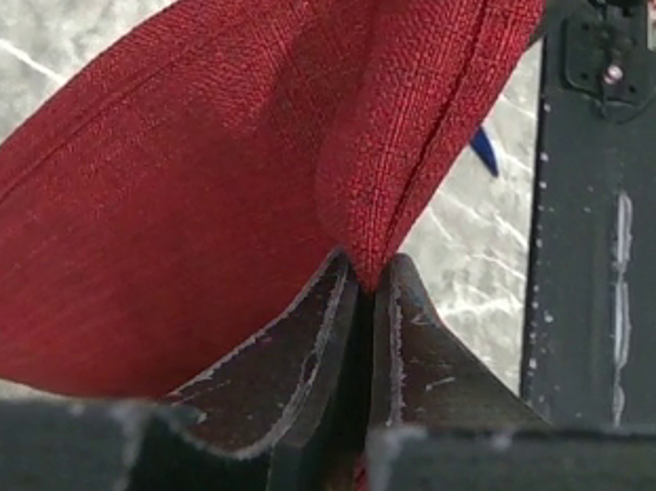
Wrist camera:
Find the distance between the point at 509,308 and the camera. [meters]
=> 0.532 metres
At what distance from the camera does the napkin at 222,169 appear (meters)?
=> 0.164 metres
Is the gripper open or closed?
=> The gripper is closed, pinching the fabric between its fingertips.
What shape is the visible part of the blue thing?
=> It is narrow and tapers to a point.
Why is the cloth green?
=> It's actually red.
